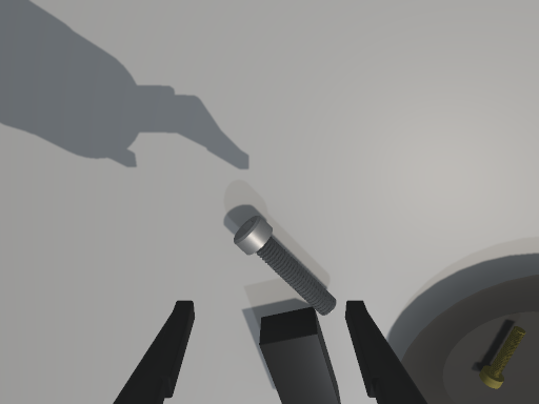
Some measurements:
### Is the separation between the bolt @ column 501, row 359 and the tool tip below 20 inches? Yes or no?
Yes.

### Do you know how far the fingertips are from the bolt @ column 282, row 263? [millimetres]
93 millimetres.

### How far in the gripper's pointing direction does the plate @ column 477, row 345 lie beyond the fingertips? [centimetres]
9.7 centimetres.

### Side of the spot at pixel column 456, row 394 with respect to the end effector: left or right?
Right.

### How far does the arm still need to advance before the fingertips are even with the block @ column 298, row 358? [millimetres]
76 millimetres.

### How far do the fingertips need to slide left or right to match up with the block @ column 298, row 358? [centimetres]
Right 2.0 centimetres.

